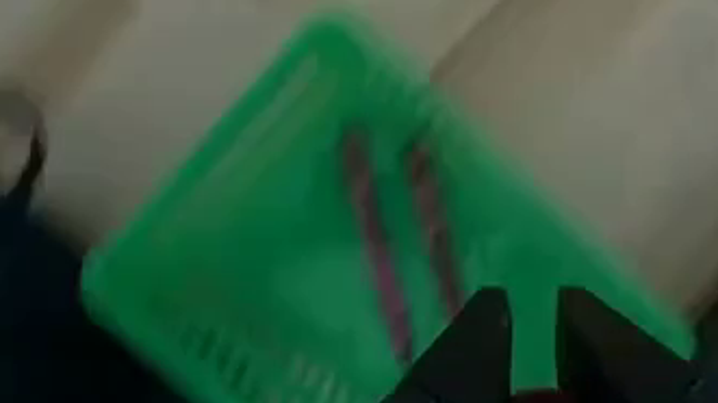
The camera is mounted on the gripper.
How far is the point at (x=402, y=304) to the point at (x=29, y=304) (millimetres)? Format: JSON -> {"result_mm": 126}
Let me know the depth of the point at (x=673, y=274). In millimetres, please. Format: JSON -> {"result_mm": 256}
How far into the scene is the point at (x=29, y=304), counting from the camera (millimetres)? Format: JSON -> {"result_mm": 255}
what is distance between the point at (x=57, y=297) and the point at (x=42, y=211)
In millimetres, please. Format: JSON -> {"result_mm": 36}
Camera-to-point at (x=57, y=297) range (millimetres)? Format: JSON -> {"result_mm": 257}
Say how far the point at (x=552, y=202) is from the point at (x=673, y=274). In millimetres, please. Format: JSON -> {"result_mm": 56}
